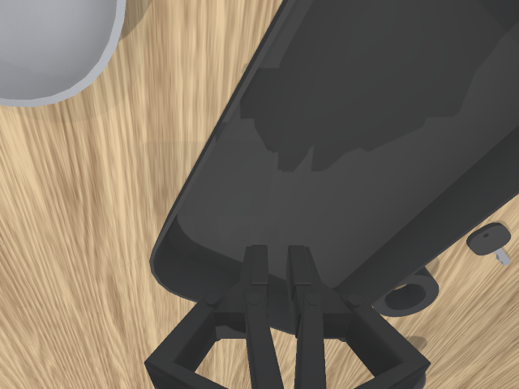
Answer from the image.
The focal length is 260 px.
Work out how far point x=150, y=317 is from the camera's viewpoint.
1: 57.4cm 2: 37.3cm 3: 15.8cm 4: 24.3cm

4

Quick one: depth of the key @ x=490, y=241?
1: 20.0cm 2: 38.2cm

1

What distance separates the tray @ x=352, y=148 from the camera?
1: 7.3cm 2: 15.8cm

2

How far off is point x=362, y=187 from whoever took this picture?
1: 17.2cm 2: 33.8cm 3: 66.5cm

1

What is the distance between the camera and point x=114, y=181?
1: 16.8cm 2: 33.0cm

1

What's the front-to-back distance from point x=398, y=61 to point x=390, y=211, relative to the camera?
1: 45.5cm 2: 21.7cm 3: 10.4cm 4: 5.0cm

4

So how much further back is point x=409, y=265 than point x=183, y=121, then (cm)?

2.4cm

